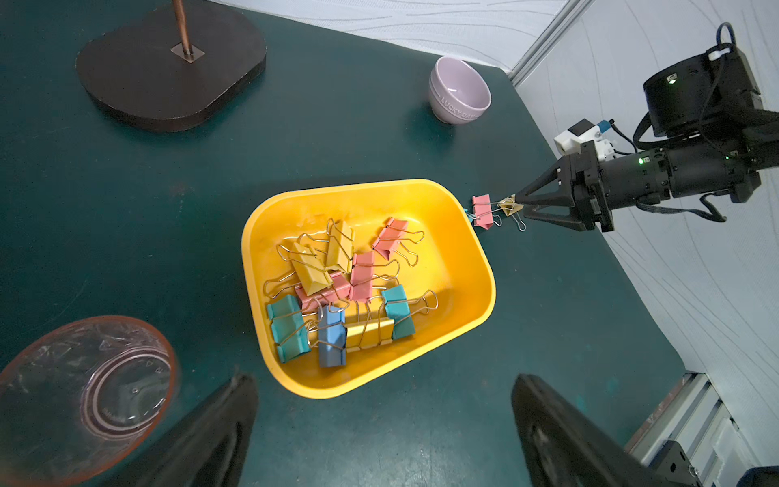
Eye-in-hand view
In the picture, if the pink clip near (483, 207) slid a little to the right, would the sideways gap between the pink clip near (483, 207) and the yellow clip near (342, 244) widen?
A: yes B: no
A: yes
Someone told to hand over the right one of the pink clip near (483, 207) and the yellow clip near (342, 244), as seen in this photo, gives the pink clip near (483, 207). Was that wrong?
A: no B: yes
A: no
